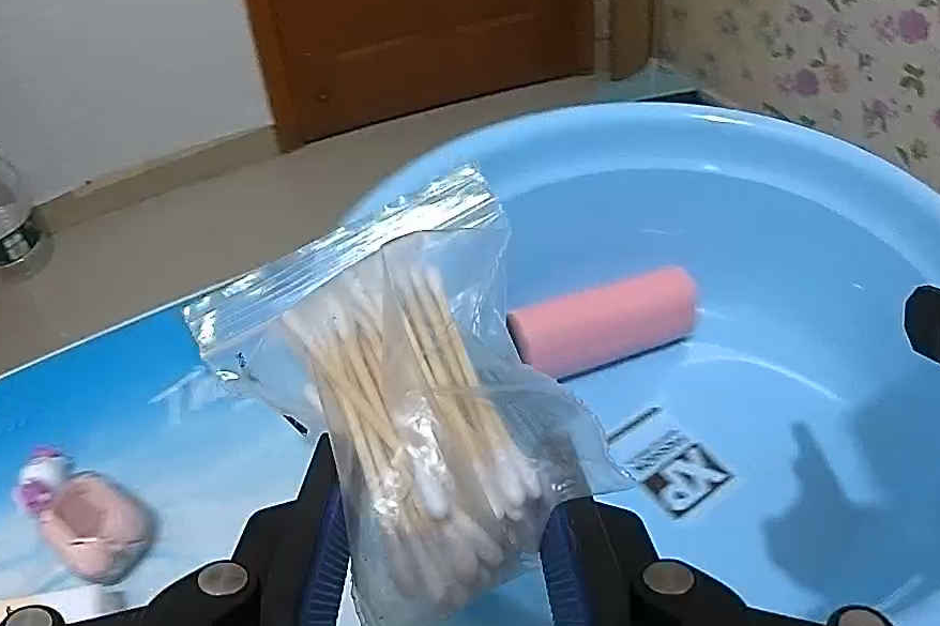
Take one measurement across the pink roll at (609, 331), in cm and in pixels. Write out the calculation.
Real span: about 3.4 cm
Edge pixels: (595, 286), (618, 360)
Apparent span = sqrt((618 - 595)^2 + (360 - 286)^2) = 77 px
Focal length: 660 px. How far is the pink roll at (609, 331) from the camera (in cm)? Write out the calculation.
Distance from the camera = focal length * real span / apparent span = 660 * 3.4 / 77 = 29.1 cm
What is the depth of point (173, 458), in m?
0.274
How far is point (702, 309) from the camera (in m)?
0.293
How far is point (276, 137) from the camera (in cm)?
157.1
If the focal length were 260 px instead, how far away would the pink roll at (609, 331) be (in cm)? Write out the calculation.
Distance from the camera = focal length * real span / apparent span = 260 * 3.4 / 77 = 11.5 cm
